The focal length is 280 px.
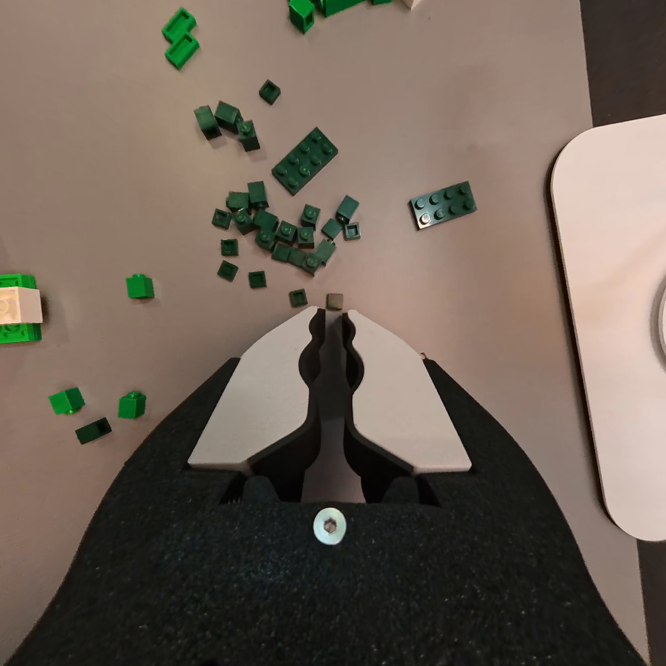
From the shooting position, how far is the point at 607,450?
0.501ft

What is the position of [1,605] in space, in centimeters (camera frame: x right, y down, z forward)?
(-17.0, 13.9, 14.3)

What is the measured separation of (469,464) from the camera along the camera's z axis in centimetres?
6.4

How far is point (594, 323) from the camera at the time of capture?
0.150 meters

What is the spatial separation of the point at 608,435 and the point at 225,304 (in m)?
0.218

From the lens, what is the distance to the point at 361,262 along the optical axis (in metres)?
0.148

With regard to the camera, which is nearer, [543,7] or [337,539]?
[337,539]

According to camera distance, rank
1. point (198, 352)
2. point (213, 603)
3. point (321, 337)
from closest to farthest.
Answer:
point (213, 603)
point (321, 337)
point (198, 352)

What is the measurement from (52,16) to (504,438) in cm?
26.2

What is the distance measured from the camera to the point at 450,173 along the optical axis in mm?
148

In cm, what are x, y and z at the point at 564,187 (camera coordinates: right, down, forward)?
(12.2, -7.6, 14.7)

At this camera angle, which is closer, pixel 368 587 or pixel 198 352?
pixel 368 587

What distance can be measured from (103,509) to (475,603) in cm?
6.7

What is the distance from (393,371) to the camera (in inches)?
3.52

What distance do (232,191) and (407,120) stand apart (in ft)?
0.321

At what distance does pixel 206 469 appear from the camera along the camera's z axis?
0.205 feet

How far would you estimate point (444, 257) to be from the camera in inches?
5.89
